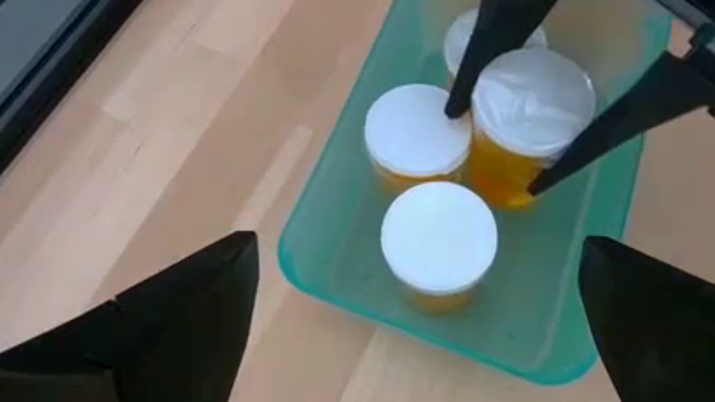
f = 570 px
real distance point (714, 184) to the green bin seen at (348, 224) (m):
0.189
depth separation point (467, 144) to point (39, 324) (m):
0.066
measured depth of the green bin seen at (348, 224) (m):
0.300
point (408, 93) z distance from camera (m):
0.243
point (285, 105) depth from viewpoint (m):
0.334
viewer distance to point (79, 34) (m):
0.355
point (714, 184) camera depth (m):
0.285
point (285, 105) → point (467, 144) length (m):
0.137
